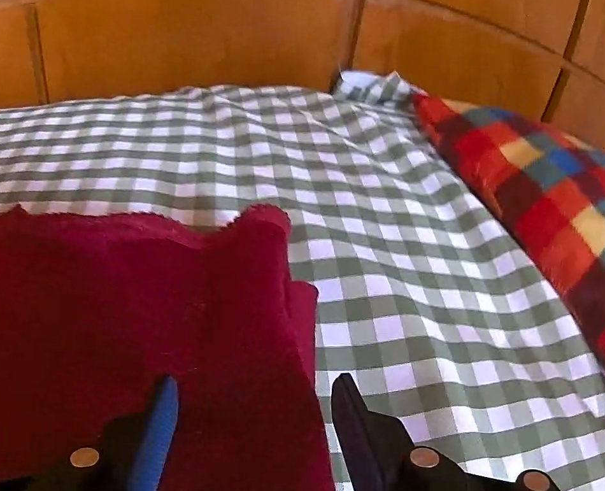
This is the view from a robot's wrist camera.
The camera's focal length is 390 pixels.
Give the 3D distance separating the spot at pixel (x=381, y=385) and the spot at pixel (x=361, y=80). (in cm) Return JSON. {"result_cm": 41.6}
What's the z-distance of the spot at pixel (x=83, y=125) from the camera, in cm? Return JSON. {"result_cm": 31.6}
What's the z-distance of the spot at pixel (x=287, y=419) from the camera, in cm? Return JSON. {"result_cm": 11.8}
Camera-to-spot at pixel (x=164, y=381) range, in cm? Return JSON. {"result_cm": 10.0}
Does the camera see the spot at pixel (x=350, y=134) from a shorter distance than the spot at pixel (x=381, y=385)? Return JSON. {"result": false}
